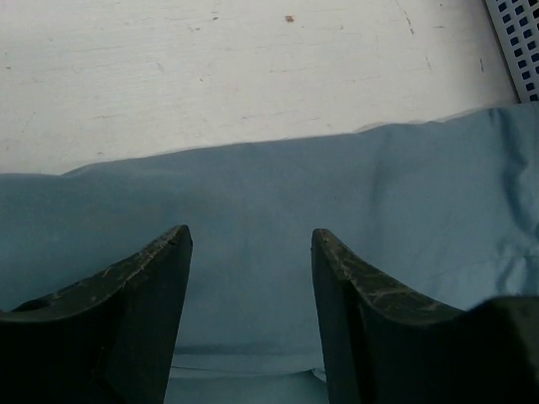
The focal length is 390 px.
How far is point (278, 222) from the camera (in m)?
0.254
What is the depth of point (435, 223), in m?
0.298
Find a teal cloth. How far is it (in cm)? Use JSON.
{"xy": [435, 201], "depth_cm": 30.1}
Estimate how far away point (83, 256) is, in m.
0.210
